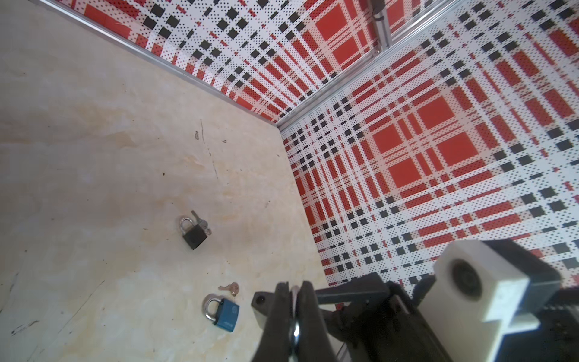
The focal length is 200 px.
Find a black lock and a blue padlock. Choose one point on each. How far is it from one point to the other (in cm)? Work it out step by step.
Black lock: pixel (200, 231), depth ≈ 35.9 cm
Blue padlock: pixel (224, 319), depth ≈ 32.8 cm
Difference across the image ≈ 13.6 cm
Depth difference = 35.9 − 32.8 = 3.1 cm
Total distance = √(difference across the image² + depth difference²) = √(13.6² + 3.1²) = 13.9 cm
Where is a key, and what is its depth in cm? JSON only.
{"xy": [234, 287], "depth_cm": 38.1}
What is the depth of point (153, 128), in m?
0.377
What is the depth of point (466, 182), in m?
0.544
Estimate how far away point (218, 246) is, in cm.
38.8
